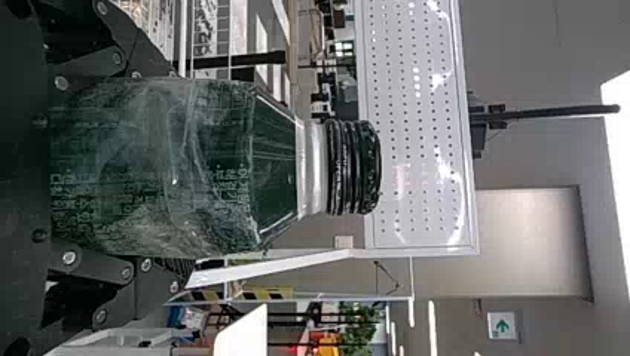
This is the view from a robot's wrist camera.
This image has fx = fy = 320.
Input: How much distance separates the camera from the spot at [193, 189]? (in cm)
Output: The spot at [193, 189] sits about 8.8 cm away.
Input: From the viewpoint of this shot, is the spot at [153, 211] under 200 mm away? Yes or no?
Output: Yes
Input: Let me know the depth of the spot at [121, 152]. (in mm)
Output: Depth: 89 mm.
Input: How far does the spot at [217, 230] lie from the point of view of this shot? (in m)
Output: Maybe 0.093 m.
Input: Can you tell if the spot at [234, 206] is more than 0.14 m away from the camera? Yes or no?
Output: No
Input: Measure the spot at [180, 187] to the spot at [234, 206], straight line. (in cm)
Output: It comes to 1.5 cm.
